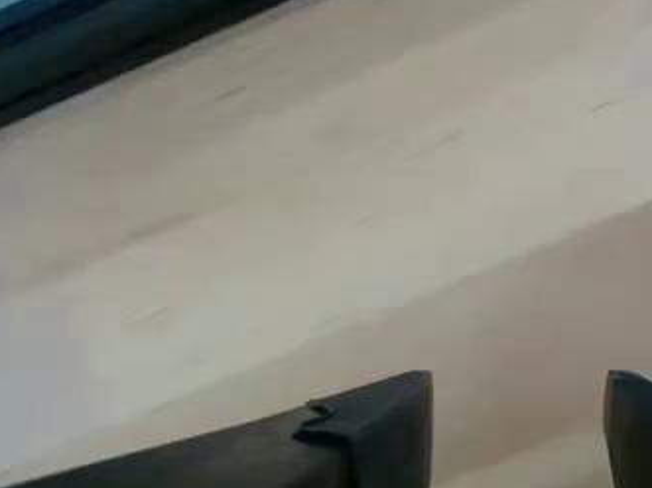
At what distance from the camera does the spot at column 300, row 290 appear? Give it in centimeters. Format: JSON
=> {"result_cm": 17.3}
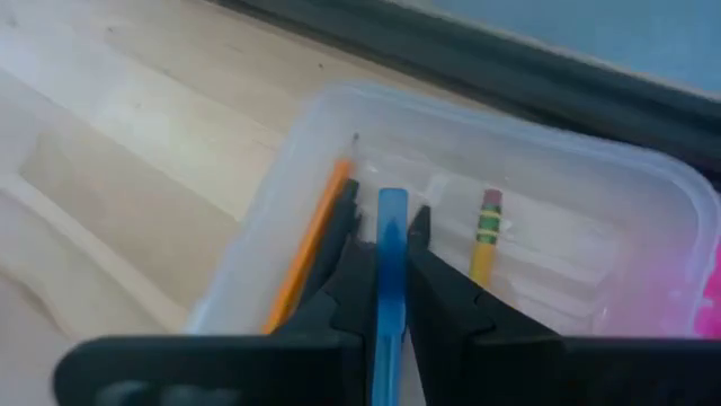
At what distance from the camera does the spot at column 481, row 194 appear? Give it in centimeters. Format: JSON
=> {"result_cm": 15.2}
